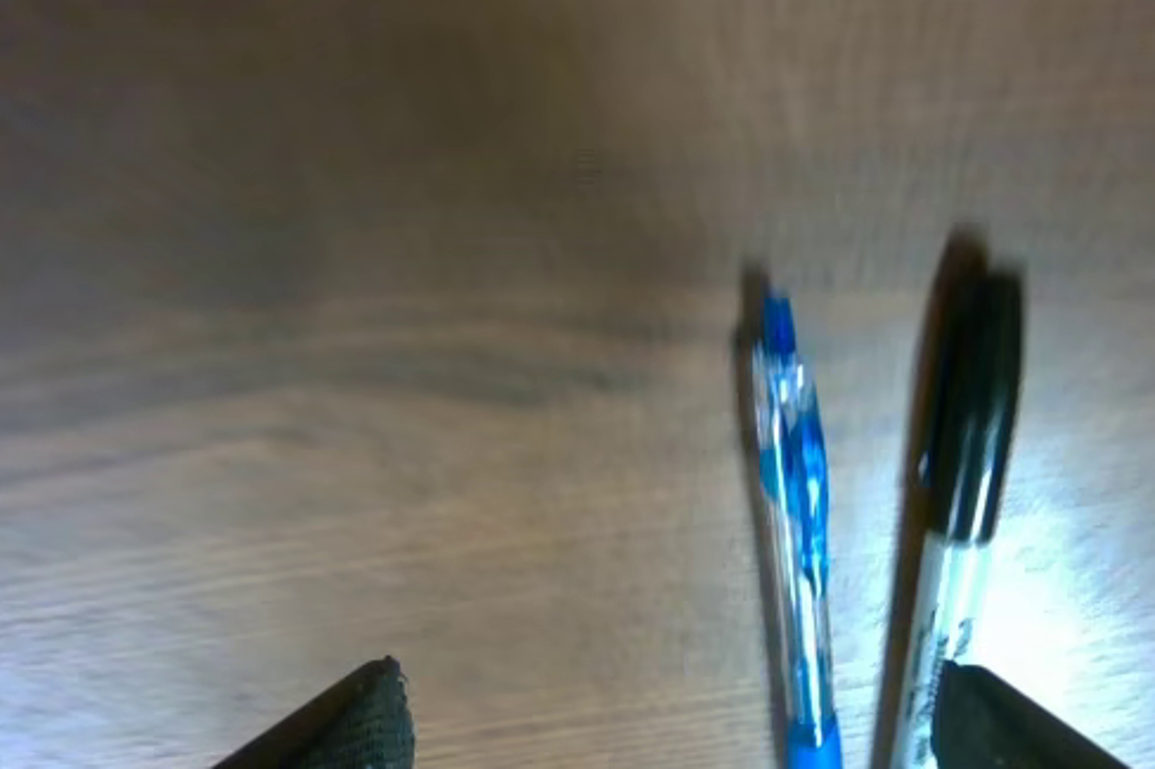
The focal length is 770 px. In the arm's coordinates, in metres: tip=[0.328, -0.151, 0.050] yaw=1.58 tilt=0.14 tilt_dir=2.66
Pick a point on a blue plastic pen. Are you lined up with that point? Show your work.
Blue plastic pen: at (791, 443)
Spot straight below the gripper: (658, 502)
Offset right in the image ≈ 0.025 m
Offset up in the image ≈ 0.014 m
Image right, in the arm's axes = (cos(yaw), sin(yaw)) = (cos(1.58), sin(1.58)) = (-0.009, 1.000)
Image up, in the arm's axes = (-sin(yaw), cos(yaw)) = (-1.000, -0.009)
Move = offset right · image right + offset up · image up = 0.025 · (-0.009, 1.000) + 0.014 · (-1.000, -0.009) = (-0.014, 0.025) m
New position = tip + move = (0.328, -0.151) + (-0.014, 0.025) = (0.314, -0.126) m
Distance to move = √((-0.014)² + 0.025²) = 0.029 m
Lined up (within 0.02 m)? 0.029 ≥ 0.02, so no
